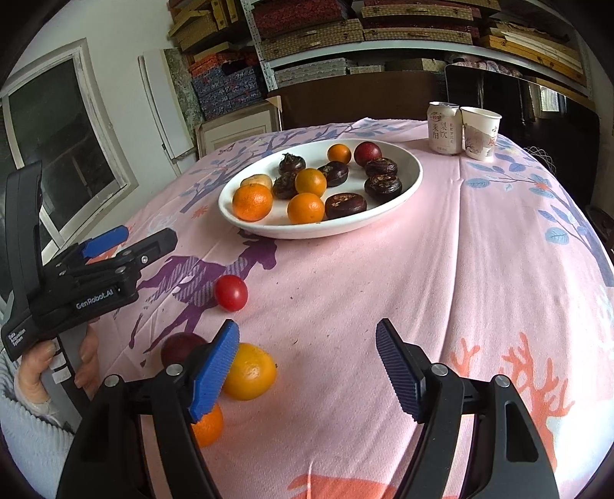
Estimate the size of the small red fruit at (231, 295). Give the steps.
True span: about 3.0 cm
Endpoints: (231, 274), (231, 312)
Span in the image = 312 - 274 = 38 px
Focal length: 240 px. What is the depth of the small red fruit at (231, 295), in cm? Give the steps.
Distance = focal length * true span / span in the image = 240 * 3.0 / 38 = 18.9 cm
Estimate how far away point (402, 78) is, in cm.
77.7
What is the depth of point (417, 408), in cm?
6.1
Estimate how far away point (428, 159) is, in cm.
32.1
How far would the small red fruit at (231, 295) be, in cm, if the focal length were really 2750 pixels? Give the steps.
Distance = focal length * true span / span in the image = 2750 * 3.0 / 38 = 217.1 cm
